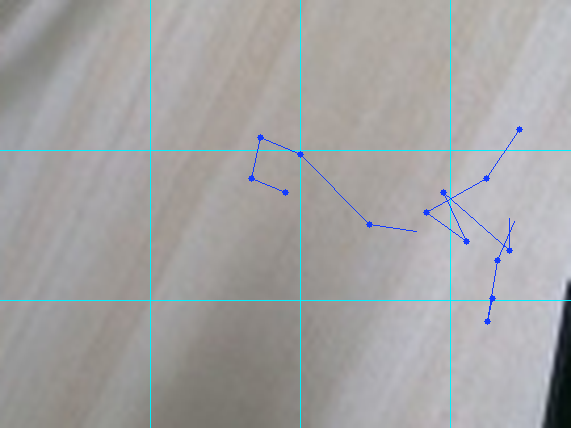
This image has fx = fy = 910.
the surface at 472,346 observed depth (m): 0.172
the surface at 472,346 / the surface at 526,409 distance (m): 0.015
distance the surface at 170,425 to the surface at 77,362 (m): 0.020
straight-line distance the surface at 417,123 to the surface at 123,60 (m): 0.057
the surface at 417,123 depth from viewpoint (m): 0.179
